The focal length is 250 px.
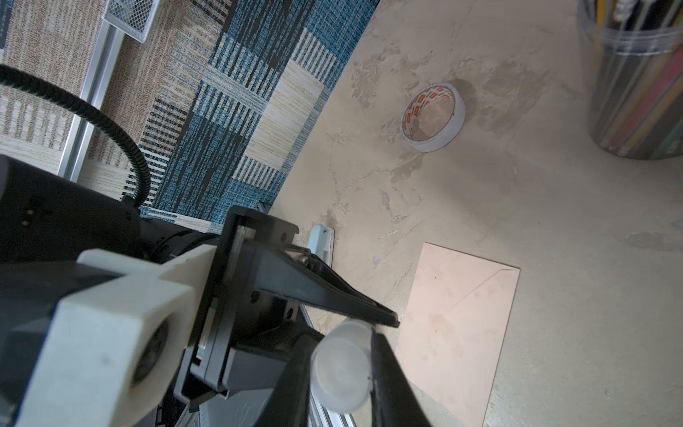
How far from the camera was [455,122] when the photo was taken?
330 millimetres

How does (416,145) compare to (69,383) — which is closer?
(69,383)

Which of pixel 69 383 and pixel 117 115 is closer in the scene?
pixel 69 383

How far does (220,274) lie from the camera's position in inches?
5.50

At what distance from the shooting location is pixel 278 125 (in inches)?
25.72

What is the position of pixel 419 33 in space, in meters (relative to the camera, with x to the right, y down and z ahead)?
(0.138, -0.299, 0.437)

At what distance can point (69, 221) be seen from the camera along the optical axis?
126 millimetres

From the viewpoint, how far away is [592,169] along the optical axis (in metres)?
0.234

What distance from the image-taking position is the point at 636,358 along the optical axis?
0.632 ft

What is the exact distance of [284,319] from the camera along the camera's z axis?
0.170 metres

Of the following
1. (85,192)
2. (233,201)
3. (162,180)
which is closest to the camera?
(85,192)

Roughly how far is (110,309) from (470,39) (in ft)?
1.528

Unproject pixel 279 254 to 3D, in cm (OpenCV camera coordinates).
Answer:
(-3.3, 2.0, 13.1)

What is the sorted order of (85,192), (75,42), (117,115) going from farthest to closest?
1. (117,115)
2. (75,42)
3. (85,192)

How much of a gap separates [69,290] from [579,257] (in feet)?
1.091

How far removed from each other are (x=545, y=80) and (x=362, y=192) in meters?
0.277

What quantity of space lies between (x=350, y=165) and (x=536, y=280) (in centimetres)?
33.6

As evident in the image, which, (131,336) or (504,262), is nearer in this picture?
(131,336)

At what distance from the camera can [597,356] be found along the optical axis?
0.207 metres

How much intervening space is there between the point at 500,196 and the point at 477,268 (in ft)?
0.269

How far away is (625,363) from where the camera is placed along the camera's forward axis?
0.642ft

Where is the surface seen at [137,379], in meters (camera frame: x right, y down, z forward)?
(-0.057, 0.043, 0.069)

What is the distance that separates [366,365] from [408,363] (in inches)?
10.59
